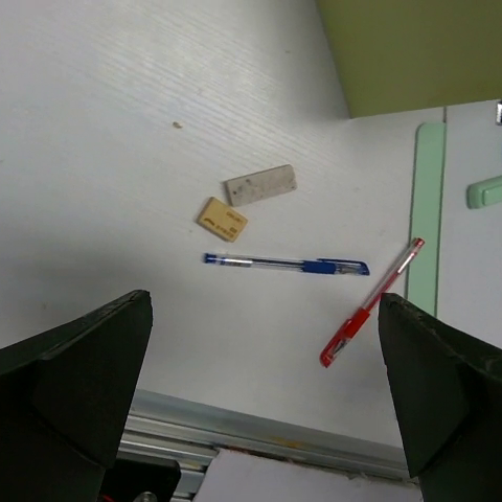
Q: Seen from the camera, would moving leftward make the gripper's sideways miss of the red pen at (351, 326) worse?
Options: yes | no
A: yes
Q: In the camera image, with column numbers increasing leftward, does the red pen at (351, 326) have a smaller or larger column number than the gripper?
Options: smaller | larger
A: smaller
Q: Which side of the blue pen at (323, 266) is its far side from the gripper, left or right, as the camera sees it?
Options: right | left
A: right
